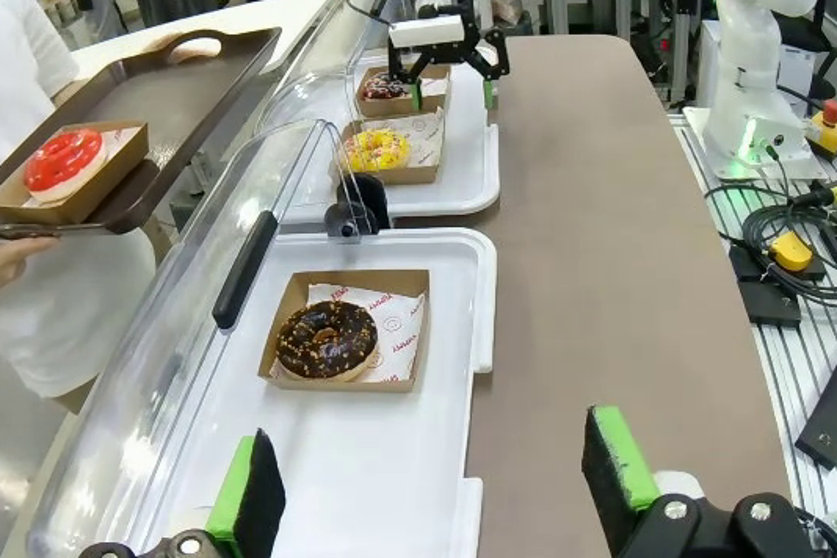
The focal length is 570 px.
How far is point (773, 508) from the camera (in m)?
0.088
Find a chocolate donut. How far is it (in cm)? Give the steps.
Location: (326, 342)
Edge pixels: (278, 337), (377, 343)
Size in the image = √((377 − 278)² + (343 − 337)²) = 99 px
Physical size ≈ 9.1 cm
Distance = focal length × physical size / size in the image = 570 × 9.1 / 99 = 52.4 cm
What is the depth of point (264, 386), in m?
0.515
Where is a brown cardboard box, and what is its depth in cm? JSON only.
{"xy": [397, 282], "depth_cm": 55.7}
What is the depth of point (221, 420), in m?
0.495
